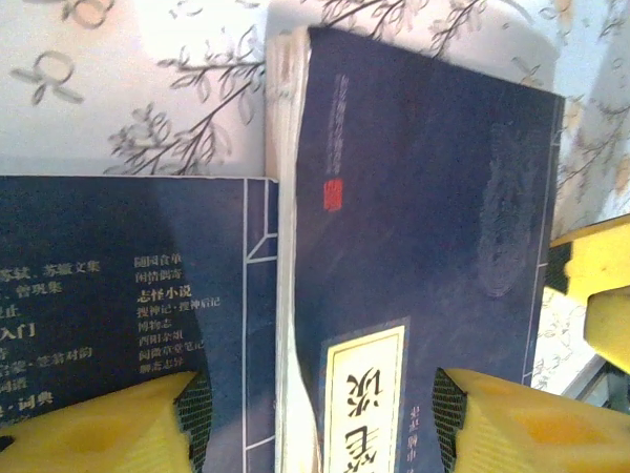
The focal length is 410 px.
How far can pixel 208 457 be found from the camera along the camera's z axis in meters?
0.096

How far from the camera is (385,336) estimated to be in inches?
4.80

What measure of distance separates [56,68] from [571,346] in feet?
0.822

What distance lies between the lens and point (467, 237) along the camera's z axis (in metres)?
0.138

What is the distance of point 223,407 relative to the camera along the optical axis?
0.318 feet

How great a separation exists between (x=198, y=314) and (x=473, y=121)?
10.0cm

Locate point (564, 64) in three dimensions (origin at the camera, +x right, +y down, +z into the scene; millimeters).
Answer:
(106, -73, 173)

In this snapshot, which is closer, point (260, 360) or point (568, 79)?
point (260, 360)

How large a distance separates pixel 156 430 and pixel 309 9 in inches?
3.95

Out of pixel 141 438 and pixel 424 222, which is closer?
pixel 141 438

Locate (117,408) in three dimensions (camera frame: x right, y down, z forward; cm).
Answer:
(-3.6, 3.1, 7.3)

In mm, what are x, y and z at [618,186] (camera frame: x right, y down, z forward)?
(165, -27, 220)

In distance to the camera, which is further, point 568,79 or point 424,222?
point 568,79

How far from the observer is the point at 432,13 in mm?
127

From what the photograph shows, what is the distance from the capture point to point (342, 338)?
11.1 centimetres

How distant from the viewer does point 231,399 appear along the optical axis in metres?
0.098

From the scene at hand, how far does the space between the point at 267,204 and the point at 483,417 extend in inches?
2.42

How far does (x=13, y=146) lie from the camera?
75 mm

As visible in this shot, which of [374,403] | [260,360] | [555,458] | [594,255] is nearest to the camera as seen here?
[555,458]

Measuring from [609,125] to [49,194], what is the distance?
0.240 meters

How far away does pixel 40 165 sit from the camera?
0.077m

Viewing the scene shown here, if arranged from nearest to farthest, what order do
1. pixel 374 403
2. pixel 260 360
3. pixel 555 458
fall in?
pixel 555 458 → pixel 260 360 → pixel 374 403

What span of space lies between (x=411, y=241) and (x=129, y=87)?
3.27 inches
